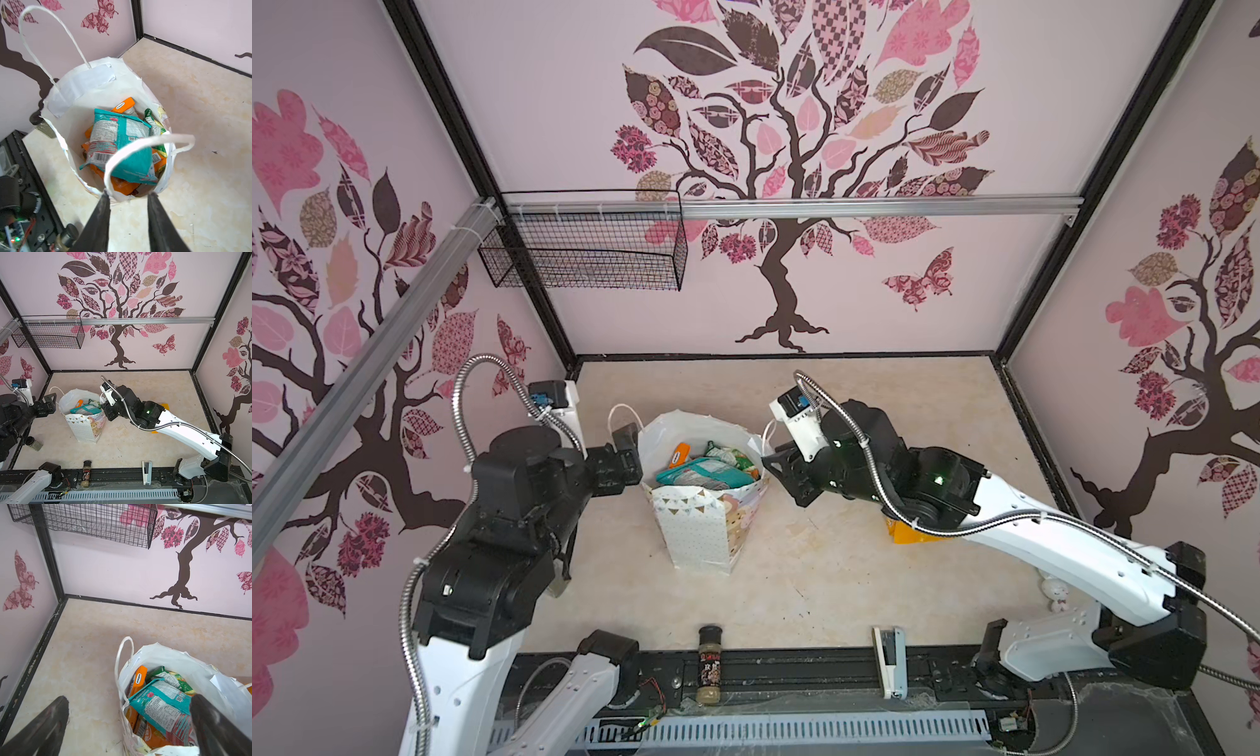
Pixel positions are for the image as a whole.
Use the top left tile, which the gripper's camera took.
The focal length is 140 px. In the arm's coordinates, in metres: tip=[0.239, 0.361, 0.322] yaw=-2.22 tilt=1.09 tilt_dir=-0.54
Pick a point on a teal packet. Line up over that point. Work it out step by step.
Teal packet: at (119, 139)
Spot straight below the gripper: (152, 218)
Error right in the picture ≈ -0.037 m
Error up in the picture ≈ 0.106 m
Picture right, in the arm's axes = (cos(yaw), sin(yaw)) = (cos(-2.22), sin(-2.22)) = (-0.605, -0.797)
Picture up, in the arm's axes = (-sin(yaw), cos(yaw)) = (0.797, -0.605)
Move = error right * picture right + error up * picture up = -0.037 * (-0.605, -0.797) + 0.106 * (0.797, -0.605) = (0.107, -0.035) m
Target = tip + move = (0.239, 0.361) + (0.107, -0.035) = (0.346, 0.326) m
Length of the move = sqrt(0.107^2 + (-0.035)^2) = 0.113 m
Lined up before moving (within 0.02 m)? 0.113 >= 0.02, so no
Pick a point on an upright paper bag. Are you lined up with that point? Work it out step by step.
Upright paper bag: at (84, 87)
Spot straight below the gripper: (152, 218)
Error right in the picture ≈ -0.102 m
Error up in the picture ≈ 0.207 m
Picture right, in the arm's axes = (cos(yaw), sin(yaw)) = (cos(-2.22), sin(-2.22)) = (-0.605, -0.797)
Picture up, in the arm's axes = (-sin(yaw), cos(yaw)) = (0.797, -0.605)
Move = error right * picture right + error up * picture up = -0.102 * (-0.605, -0.797) + 0.207 * (0.797, -0.605) = (0.227, -0.044) m
Target = tip + move = (0.239, 0.361) + (0.227, -0.044) = (0.466, 0.317) m
Length of the move = sqrt(0.227^2 + (-0.044)^2) = 0.231 m
Lined up (within 0.02 m)? 0.231 >= 0.02, so no
